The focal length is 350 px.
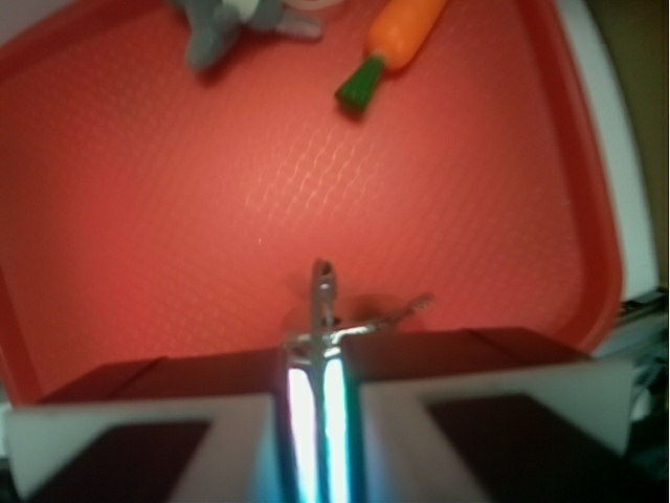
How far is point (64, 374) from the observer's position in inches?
8.80

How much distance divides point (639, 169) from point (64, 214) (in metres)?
0.374

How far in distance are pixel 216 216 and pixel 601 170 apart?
0.763 ft

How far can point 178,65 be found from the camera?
20.4 centimetres

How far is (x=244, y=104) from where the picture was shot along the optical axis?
0.204 meters

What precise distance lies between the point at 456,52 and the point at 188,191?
181 mm

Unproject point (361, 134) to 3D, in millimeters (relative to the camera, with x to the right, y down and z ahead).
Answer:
(26, -72, 203)

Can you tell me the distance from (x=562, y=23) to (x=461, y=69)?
0.229ft

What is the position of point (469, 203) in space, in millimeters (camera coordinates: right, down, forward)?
(91, -32, 205)

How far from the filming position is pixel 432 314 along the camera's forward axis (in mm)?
212

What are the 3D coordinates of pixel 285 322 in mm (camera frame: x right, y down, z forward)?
(-20, 41, 215)

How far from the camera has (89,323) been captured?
0.220 m

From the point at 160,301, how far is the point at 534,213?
0.239 meters

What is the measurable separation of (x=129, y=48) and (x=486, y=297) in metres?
0.271

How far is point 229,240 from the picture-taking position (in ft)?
0.693

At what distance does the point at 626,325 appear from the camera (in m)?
0.210

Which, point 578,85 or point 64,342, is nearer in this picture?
point 578,85

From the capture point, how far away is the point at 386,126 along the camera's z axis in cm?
20.2

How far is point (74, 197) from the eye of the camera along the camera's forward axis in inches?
8.39
